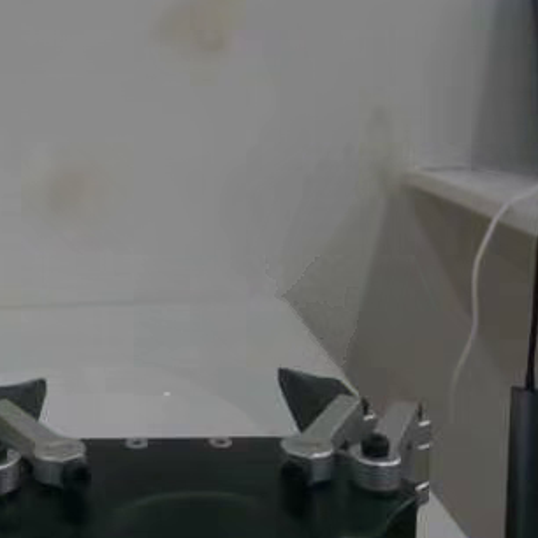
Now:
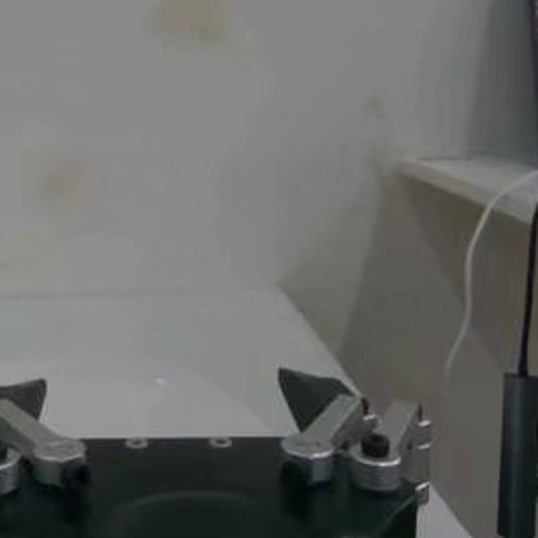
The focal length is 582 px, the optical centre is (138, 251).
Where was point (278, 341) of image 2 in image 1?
[280, 347]
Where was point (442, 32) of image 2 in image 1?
[446, 43]
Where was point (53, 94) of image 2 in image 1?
[58, 104]
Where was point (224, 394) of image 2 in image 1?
[229, 406]
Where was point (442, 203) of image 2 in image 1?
[447, 213]
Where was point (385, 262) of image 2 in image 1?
[390, 273]
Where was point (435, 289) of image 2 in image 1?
[440, 299]
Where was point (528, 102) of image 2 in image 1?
[533, 113]
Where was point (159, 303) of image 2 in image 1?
[163, 313]
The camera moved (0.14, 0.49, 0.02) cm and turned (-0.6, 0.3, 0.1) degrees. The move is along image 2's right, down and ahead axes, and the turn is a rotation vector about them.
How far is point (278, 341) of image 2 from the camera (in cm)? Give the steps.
Match in image 1: (280, 347)
Lens distortion: small
Without the rotation = (280, 347) rotated by (0.6, -0.3, -0.1) degrees = (277, 340)
Shift in x = 277 - 278 = -1 px, too small to triangulate
Estimated depth ~ 58.0 cm
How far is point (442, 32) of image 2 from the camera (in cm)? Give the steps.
Match in image 1: (446, 43)
Lens distortion: small
Without the rotation = (446, 43) rotated by (0.6, -0.3, -0.1) degrees = (443, 36)
Shift in y = 36 - 32 = 4 px, too small to triangulate
Estimated depth ~ 63.3 cm
